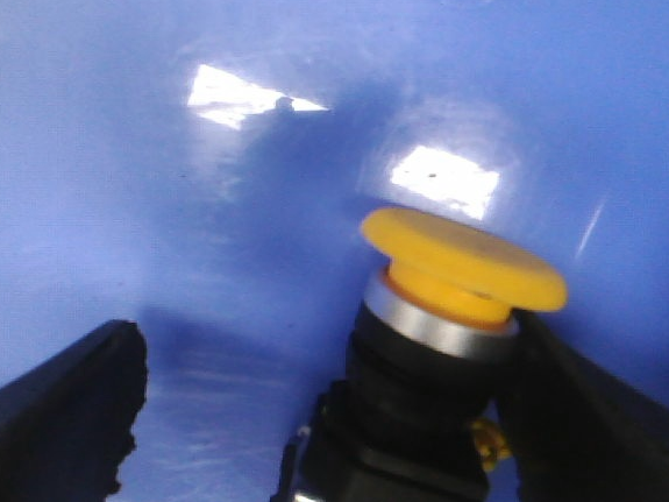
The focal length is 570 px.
which farther point <603, 21> vs point <84, 383>: point <603, 21>
point <136, 478> or point <272, 39> in front: point <272, 39>
larger camera distance point <368, 402> or point <625, 334>: point <625, 334>
lens-to-point <526, 203> distance: 12.3 cm
measured distance point <136, 478> to point <625, 334>: 11.8 cm
